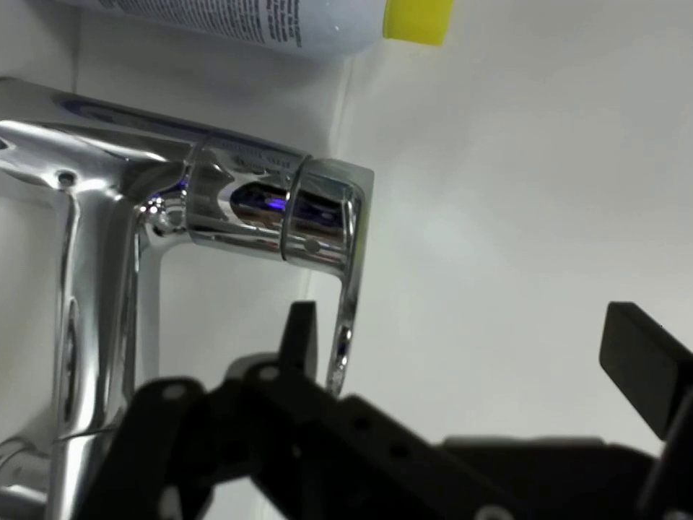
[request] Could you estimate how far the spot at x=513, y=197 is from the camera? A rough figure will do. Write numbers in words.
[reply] thirty centimetres
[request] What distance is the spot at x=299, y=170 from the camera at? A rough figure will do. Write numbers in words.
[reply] twenty-four centimetres
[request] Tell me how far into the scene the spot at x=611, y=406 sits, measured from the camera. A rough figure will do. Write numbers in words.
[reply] thirty-three centimetres
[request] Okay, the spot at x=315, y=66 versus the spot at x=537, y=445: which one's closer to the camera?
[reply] the spot at x=537, y=445
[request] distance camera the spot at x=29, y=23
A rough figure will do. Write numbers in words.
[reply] twenty-seven centimetres
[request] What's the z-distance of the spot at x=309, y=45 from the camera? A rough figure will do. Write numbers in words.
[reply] twenty-four centimetres
